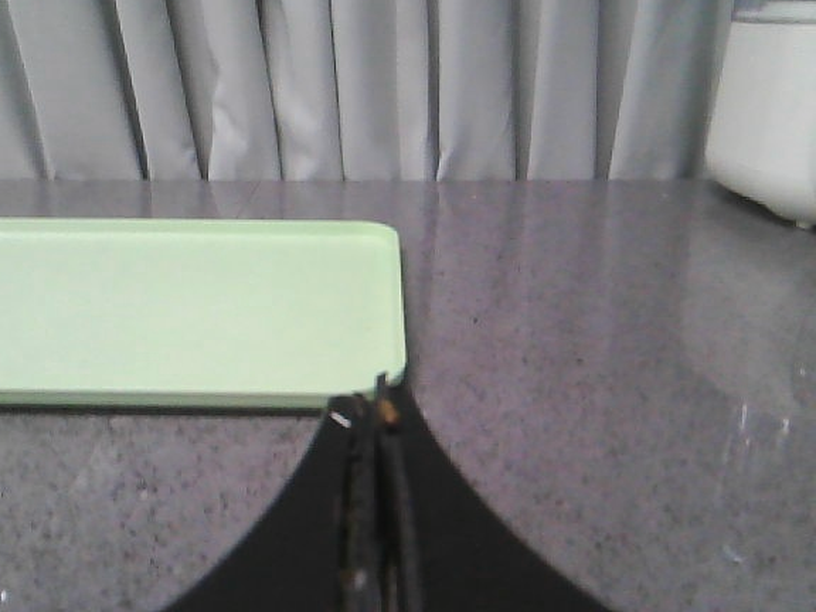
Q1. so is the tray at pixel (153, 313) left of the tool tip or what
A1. Yes

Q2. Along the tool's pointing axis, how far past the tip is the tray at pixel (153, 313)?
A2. 292 mm

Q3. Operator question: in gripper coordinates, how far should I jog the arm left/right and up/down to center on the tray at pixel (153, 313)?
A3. Left 131 mm, then down 114 mm

